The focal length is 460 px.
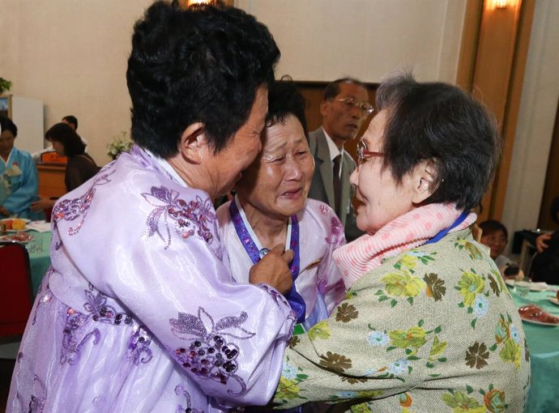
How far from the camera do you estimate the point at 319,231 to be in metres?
1.80

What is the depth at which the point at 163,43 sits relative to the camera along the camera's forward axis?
924 mm

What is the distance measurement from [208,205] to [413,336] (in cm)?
48

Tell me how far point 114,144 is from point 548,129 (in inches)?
227

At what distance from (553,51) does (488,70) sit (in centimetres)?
89

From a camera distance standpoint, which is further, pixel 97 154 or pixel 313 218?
pixel 97 154

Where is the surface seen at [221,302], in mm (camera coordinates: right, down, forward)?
(-104, 172, 831)

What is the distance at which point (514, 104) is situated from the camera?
6.07 meters

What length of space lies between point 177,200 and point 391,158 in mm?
474

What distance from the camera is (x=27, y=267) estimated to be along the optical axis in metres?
2.77

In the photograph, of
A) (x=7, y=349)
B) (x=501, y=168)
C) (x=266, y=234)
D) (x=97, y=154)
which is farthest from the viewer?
(x=97, y=154)

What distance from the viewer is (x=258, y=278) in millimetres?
1183

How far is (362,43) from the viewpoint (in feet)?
21.7

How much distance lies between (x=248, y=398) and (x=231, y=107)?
588 mm

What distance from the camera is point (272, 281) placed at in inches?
46.8

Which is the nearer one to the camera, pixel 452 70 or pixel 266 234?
pixel 266 234

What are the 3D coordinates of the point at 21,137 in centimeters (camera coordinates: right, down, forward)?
(-484, -130, 868)

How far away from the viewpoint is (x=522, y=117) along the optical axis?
6203 millimetres

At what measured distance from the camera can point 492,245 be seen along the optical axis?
4.61 metres

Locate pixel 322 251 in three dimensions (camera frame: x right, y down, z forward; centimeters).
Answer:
(17, 17, 176)

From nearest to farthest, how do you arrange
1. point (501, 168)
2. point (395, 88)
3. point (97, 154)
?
point (395, 88) < point (501, 168) < point (97, 154)

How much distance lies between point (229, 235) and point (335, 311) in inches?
31.8

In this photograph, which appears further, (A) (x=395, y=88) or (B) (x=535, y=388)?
(B) (x=535, y=388)
